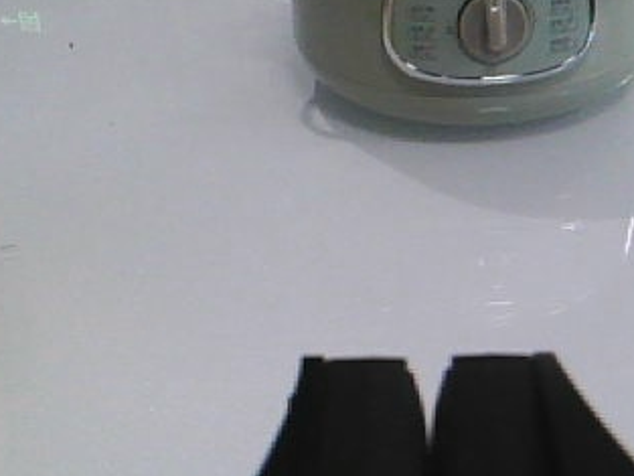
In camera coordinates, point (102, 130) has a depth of 0.658 meters.
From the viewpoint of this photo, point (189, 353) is 0.474 meters away.
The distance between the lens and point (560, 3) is 0.537 meters.
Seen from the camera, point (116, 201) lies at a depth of 0.586 meters.
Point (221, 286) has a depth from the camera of 0.511 meters.
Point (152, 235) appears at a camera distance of 0.554 meters.
